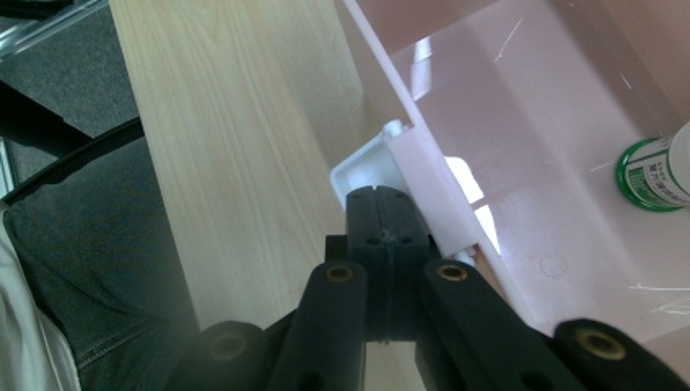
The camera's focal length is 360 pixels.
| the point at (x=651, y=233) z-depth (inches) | 7.4 |
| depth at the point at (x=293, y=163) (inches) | 8.9 |
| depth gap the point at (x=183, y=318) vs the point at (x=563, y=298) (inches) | 5.6 |
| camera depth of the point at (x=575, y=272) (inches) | 7.5 |
